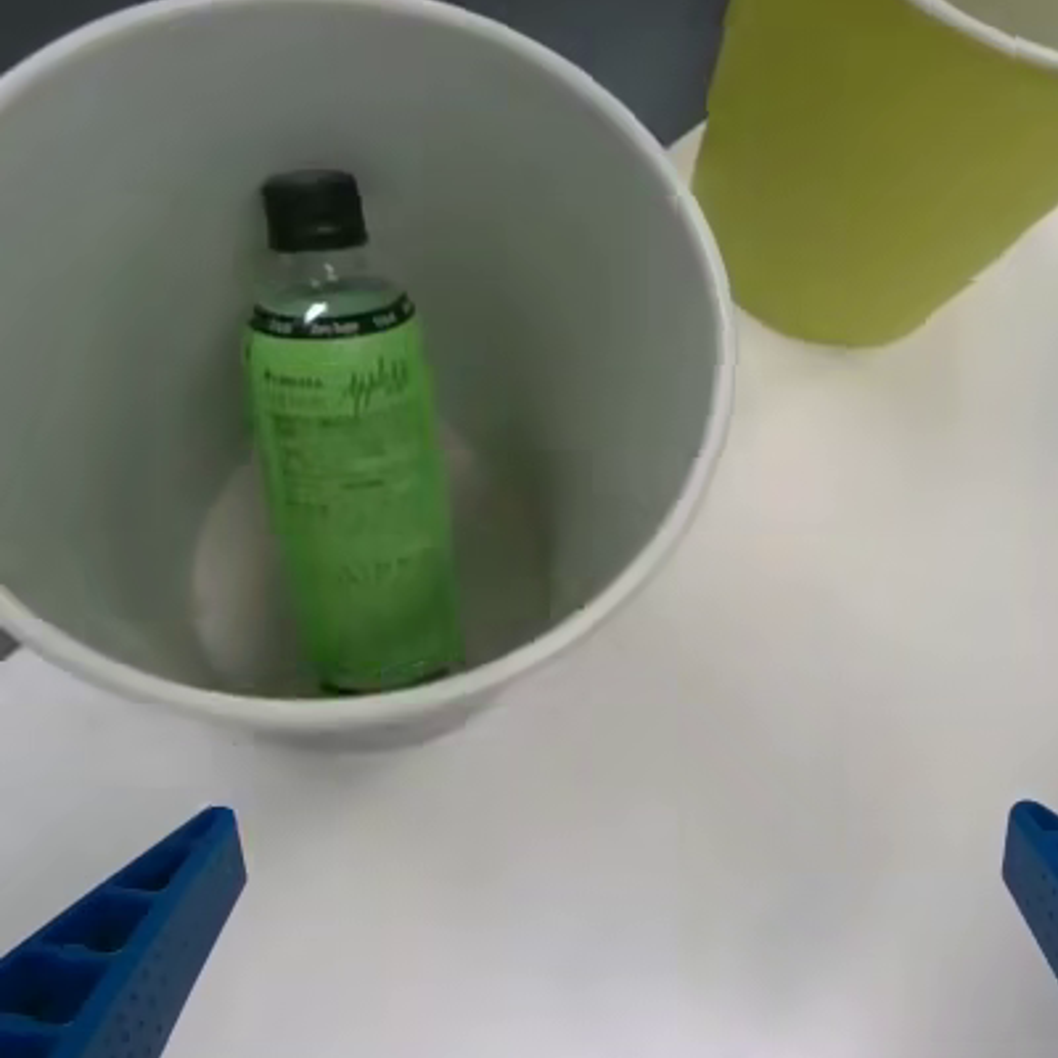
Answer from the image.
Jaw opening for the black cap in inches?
1.1 inches.
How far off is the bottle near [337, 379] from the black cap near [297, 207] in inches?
2.2 inches.
